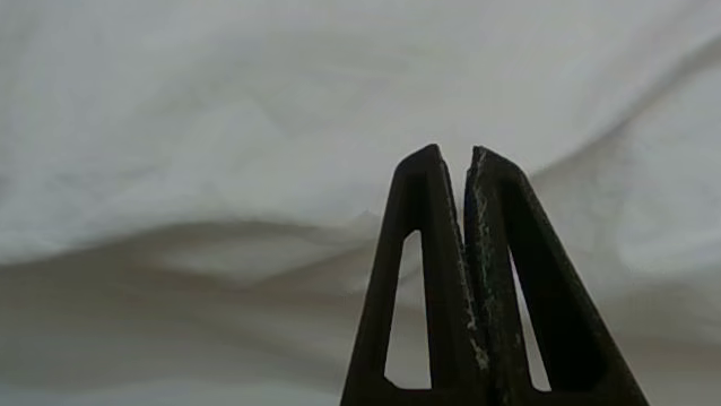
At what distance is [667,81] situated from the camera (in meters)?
0.251

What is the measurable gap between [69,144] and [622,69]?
195 millimetres

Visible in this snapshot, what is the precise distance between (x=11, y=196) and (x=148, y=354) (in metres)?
0.195

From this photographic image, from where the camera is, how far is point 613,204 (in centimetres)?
26.3

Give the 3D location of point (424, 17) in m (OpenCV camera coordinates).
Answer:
(0.023, -0.065, 0.257)

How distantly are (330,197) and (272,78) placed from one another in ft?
0.147

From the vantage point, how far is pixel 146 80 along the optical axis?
0.252 metres

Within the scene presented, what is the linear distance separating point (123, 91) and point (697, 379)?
35.4 centimetres

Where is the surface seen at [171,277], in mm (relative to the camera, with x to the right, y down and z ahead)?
(-73, 29, 289)

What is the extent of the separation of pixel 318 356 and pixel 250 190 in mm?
166

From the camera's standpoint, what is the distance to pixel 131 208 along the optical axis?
25.4cm

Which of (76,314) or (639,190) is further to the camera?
(76,314)

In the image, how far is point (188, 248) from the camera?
10.31 inches

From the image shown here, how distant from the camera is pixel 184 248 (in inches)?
10.31

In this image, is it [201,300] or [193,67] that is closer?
[193,67]

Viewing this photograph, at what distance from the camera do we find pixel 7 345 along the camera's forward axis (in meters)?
0.430

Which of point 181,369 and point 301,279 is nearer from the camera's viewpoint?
point 301,279

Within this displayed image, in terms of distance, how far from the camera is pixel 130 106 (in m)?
0.253

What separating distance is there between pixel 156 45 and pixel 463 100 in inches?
4.18

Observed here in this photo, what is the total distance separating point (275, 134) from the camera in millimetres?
250

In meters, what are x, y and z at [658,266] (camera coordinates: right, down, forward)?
(0.108, 0.023, 0.257)
